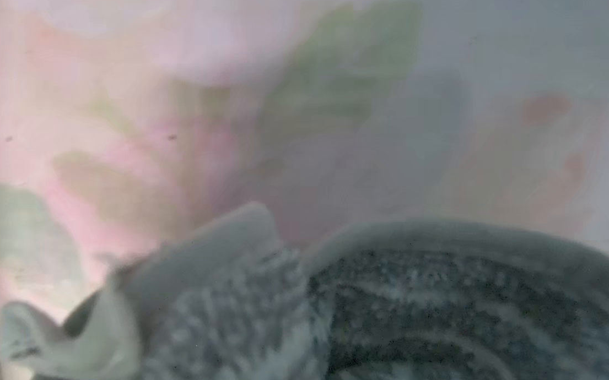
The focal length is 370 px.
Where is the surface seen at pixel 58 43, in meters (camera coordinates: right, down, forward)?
(-0.075, -0.042, 0.107)

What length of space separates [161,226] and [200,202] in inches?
0.62

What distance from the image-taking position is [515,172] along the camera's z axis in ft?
0.403

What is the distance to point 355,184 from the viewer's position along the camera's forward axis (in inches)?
4.74

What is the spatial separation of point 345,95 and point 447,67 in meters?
0.029

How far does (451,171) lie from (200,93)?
79 millimetres

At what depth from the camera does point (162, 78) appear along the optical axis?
0.364 ft

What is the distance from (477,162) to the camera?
4.79 inches

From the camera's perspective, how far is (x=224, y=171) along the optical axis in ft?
0.383

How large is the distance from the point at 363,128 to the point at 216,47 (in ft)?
0.162

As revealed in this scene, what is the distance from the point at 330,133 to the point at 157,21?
0.198 ft

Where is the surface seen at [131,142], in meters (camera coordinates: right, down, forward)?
(-0.055, -0.014, 0.113)

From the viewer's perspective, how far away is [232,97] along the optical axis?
0.373ft

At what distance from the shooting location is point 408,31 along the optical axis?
0.376ft

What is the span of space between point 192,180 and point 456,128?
8.1cm

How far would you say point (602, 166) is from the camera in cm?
12.4

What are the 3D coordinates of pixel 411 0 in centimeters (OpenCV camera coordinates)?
(2.8, -4.8, 11.3)

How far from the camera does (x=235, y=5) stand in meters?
0.110
